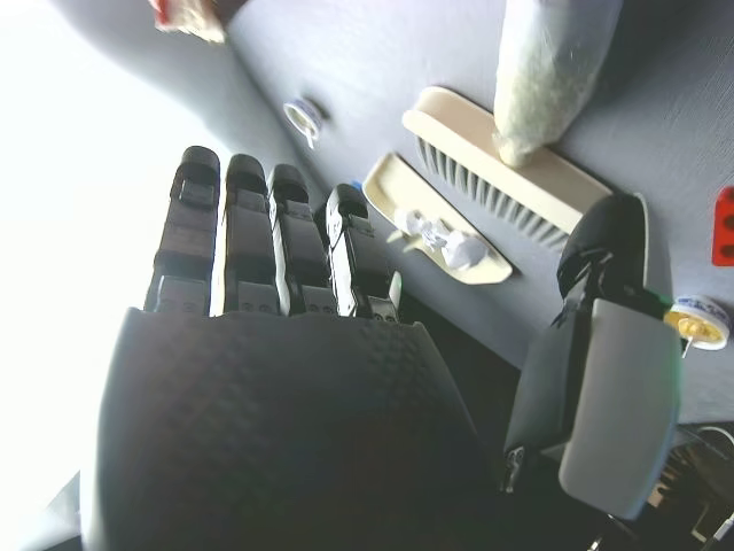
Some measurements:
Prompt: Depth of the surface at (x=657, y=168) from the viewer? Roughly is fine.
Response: Roughly 20 cm.

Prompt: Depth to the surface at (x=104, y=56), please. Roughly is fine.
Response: I'd say 31 cm.

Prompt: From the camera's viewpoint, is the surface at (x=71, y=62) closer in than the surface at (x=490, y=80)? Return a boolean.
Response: False

